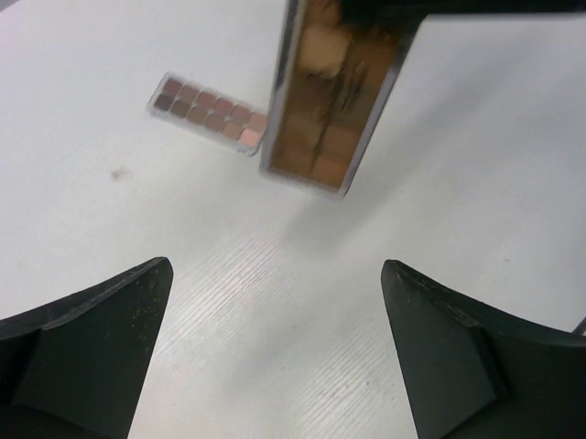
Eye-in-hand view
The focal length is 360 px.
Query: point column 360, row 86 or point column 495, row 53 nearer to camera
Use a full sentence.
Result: Out of point column 360, row 86 and point column 495, row 53, closest to the camera is point column 360, row 86.
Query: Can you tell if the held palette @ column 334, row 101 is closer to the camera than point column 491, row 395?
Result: no
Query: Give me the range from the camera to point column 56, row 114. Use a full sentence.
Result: Point column 56, row 114 has a depth from the camera of 39.3 cm.
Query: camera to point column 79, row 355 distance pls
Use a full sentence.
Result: The depth of point column 79, row 355 is 8.5 cm.
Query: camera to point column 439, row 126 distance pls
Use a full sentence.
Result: Point column 439, row 126 has a depth from the camera of 40.1 cm.
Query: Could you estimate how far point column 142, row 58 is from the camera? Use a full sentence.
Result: Point column 142, row 58 has a depth from the camera of 41.0 cm.
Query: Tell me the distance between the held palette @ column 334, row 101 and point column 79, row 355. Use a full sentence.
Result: Between the held palette @ column 334, row 101 and point column 79, row 355, the distance is 13.7 cm.
